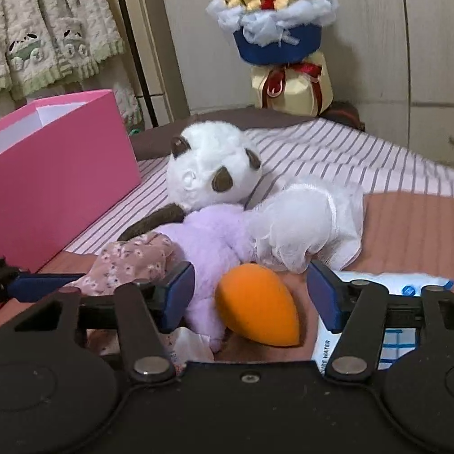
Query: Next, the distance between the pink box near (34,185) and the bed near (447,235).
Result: 336 millimetres
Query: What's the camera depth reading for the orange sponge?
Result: 166 millimetres
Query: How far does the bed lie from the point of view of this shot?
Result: 220 millimetres
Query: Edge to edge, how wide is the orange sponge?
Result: 42 millimetres
